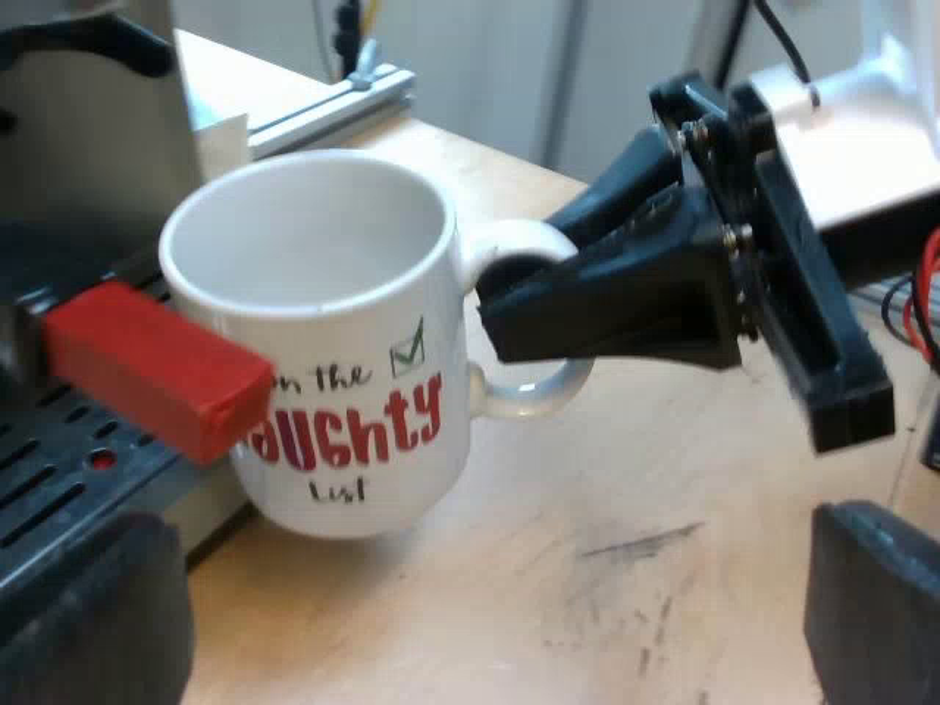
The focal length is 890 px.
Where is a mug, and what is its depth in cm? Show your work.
Location: (316, 279)
Edges: (328, 150), (451, 485)
Apparent size = √((451 − 328)² + (485 − 150)²) = 357 px
Physical size ≈ 11.4 cm
Distance = focal length × physical size / apparent size = 890 × 11.4 / 357 = 28.4 cm
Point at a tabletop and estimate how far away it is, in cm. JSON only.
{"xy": [617, 500], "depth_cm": 43.6}
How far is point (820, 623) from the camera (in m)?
0.116
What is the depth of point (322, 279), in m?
0.296
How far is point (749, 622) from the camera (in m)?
0.389
